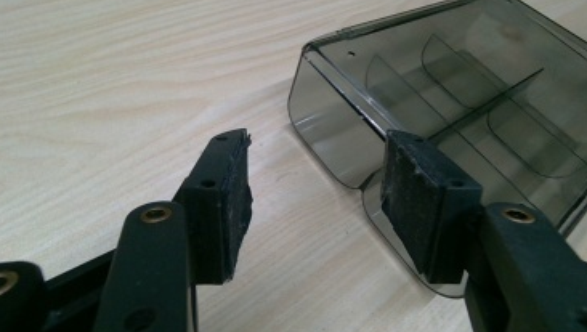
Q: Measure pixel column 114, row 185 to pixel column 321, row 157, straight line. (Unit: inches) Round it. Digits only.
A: 4
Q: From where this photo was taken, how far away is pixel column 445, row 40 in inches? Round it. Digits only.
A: 10
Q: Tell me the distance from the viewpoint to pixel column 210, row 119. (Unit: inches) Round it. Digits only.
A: 7
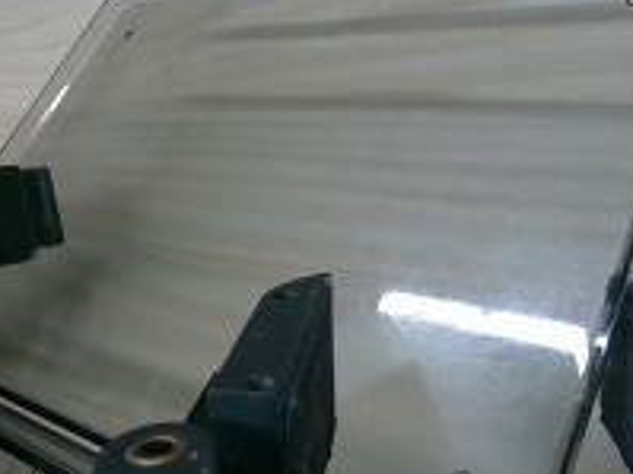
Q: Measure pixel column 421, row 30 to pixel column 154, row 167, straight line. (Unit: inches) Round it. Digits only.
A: 4
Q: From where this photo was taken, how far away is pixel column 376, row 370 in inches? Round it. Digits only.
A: 6
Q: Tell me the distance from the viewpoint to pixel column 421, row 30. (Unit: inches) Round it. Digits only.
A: 8
